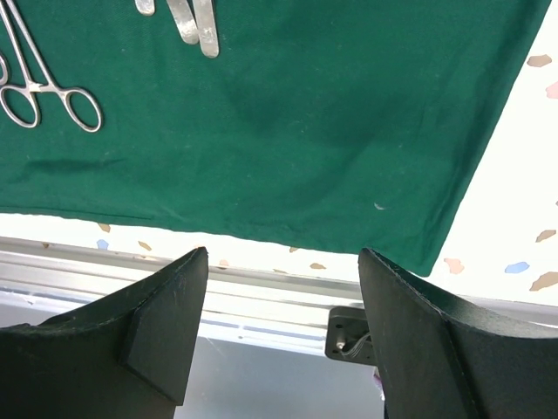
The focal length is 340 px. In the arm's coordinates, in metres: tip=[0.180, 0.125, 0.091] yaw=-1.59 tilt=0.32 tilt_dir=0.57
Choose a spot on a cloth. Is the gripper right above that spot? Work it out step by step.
Cloth: at (334, 131)
Where the gripper would land: (307, 169)
Gap right in the image ≈ 0.014 m
Gap up in the image ≈ 0.026 m
Image right, in the arm's axes = (cos(yaw), sin(yaw)) = (cos(-1.59), sin(-1.59)) = (-0.019, -1.000)
Image up, in the arm's axes = (-sin(yaw), cos(yaw)) = (1.000, -0.019)
Move = gap right * image right + gap up * image up = 0.014 * (-0.019, -1.000) + 0.026 * (1.000, -0.019) = (0.026, -0.014) m
Target = tip + move = (0.180, 0.125) + (0.026, -0.014) = (0.206, 0.111) m
Distance to move = sqrt(0.026^2 + (-0.014)^2) = 0.030 m
Lined up (within 0.02 m)? 0.030 >= 0.02, so no
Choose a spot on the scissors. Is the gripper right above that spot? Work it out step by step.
Scissors: at (31, 87)
Where the gripper would land: (307, 169)
Gap right in the image ≈ -0.176 m
Gap up in the image ≈ 0.044 m
Image right, in the arm's axes = (cos(yaw), sin(yaw)) = (cos(-1.59), sin(-1.59)) = (-0.019, -1.000)
Image up, in the arm's axes = (-sin(yaw), cos(yaw)) = (1.000, -0.019)
Move = gap right * image right + gap up * image up = -0.176 * (-0.019, -1.000) + 0.044 * (1.000, -0.019) = (0.047, 0.175) m
Target = tip + move = (0.180, 0.125) + (0.047, 0.175) = (0.227, 0.300) m
Distance to move = sqrt(0.047^2 + 0.175^2) = 0.181 m
Lined up (within 0.02 m)? 0.181 >= 0.02, so no
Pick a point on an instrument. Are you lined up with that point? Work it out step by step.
Instrument: at (193, 30)
Where the gripper would land: (307, 169)
Gap right in the image ≈ -0.062 m
Gap up in the image ≈ 0.077 m
Image right, in the arm's axes = (cos(yaw), sin(yaw)) = (cos(-1.59), sin(-1.59)) = (-0.019, -1.000)
Image up, in the arm's axes = (-sin(yaw), cos(yaw)) = (1.000, -0.019)
Move = gap right * image right + gap up * image up = -0.062 * (-0.019, -1.000) + 0.077 * (1.000, -0.019) = (0.078, 0.061) m
Target = tip + move = (0.180, 0.125) + (0.078, 0.061) = (0.258, 0.186) m
Distance to move = sqrt(0.078^2 + 0.061^2) = 0.099 m
Lined up (within 0.02 m)? 0.099 >= 0.02, so no
